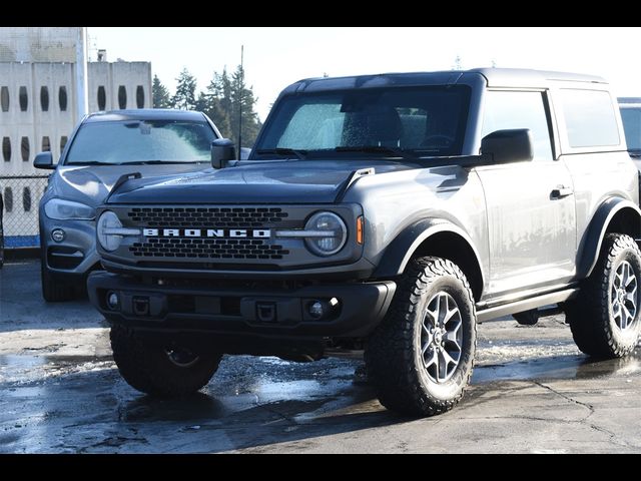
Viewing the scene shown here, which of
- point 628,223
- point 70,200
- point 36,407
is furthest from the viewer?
point 70,200

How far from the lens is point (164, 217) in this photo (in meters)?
6.48

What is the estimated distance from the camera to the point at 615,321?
8312mm

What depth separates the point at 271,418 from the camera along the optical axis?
664 centimetres

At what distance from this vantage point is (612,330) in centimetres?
817

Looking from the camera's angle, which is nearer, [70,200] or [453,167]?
[453,167]

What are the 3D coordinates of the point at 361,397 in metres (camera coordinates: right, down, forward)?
(0.24, 0.92, 7.21)

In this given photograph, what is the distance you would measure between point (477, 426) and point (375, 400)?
3.16ft

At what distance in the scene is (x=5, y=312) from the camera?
11516 mm

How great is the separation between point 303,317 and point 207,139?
7044mm

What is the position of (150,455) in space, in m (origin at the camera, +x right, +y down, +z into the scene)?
(-0.79, 1.00, 5.77)

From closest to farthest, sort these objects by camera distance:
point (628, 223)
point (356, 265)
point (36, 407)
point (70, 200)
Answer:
point (356, 265) → point (36, 407) → point (628, 223) → point (70, 200)

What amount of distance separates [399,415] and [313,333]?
79 centimetres

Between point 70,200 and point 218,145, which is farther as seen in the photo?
point 70,200

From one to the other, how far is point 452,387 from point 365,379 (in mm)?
1293

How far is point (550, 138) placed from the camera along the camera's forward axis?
790 centimetres

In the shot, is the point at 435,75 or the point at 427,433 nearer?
the point at 427,433

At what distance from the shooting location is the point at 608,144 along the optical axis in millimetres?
8555

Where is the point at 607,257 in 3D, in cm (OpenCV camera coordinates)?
(189, 11, 813)

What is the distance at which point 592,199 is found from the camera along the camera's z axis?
26.4 feet

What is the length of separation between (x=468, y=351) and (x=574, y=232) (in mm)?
1524

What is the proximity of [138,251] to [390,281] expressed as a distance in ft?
4.56

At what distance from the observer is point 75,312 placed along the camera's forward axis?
11430 millimetres
